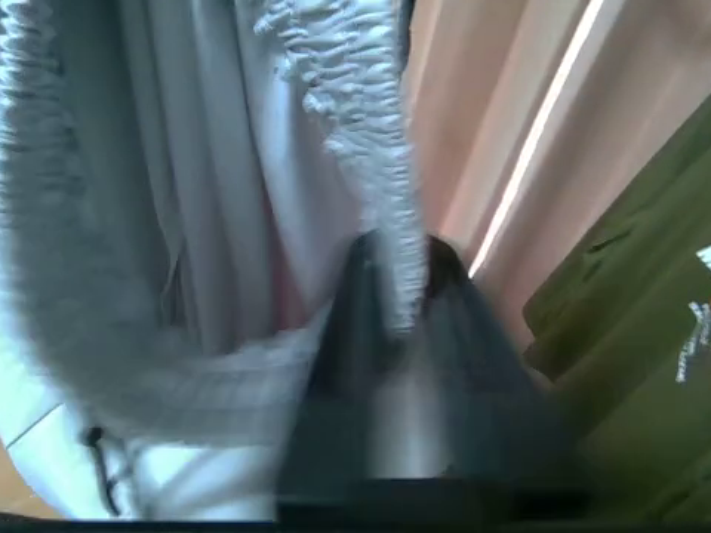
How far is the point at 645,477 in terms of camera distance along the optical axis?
0.349 m

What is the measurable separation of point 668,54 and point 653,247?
273mm

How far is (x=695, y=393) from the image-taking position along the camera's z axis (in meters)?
0.311

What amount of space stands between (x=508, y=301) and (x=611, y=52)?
1.512ft

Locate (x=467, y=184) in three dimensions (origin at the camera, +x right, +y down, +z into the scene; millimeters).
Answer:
(185, -135, 790)

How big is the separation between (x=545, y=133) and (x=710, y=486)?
498mm

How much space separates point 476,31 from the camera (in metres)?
0.646

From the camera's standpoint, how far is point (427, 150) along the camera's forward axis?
829 millimetres

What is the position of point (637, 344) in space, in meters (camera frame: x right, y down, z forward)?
(0.236, 0.065, 0.395)

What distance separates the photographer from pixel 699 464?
307 mm

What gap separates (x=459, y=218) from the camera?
85.0cm

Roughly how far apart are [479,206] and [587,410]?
1.432 feet

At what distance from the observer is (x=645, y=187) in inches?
17.07

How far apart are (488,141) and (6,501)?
1080 mm

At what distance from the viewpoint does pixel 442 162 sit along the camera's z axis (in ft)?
2.655

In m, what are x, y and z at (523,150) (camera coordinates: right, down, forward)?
(0.253, -0.175, 0.716)

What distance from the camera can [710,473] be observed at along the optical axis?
30.3 centimetres

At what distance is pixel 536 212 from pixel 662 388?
43.0 centimetres
